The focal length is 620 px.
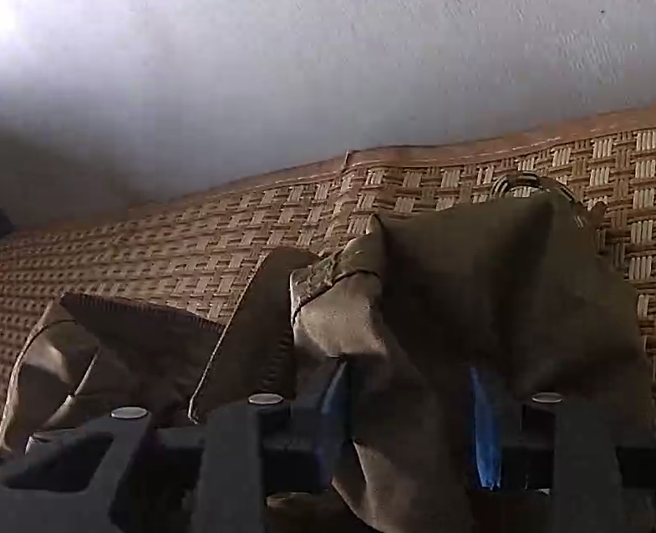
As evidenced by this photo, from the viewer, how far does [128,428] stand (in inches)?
3.39

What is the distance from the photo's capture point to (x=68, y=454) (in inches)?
3.16

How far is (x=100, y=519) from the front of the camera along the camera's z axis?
6.3 centimetres

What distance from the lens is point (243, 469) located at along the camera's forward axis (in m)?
0.077

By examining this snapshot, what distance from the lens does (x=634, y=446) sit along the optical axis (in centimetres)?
7.6

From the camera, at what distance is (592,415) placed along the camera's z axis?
0.086 meters

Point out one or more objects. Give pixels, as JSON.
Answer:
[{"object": "garment", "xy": [480, 285]}]

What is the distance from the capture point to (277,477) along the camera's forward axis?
88 mm

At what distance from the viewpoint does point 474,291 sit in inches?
5.12
